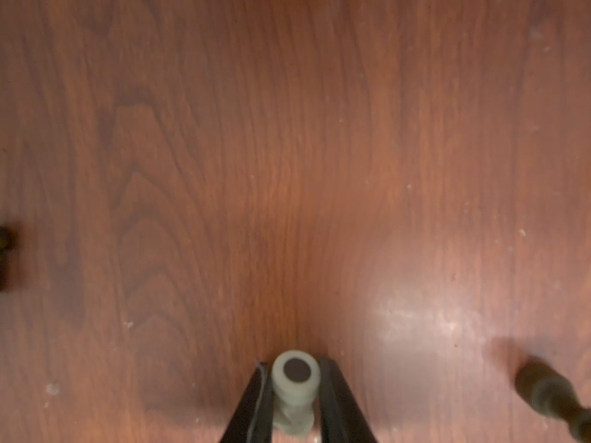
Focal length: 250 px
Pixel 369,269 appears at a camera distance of 10 centimetres.
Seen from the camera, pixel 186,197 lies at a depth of 9 centimetres.
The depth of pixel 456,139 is 9 centimetres.
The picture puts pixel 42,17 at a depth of 9 centimetres.
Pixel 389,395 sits 10 centimetres from the camera.
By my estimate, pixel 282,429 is 9 centimetres from the camera.
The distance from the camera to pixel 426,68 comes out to 9 centimetres.
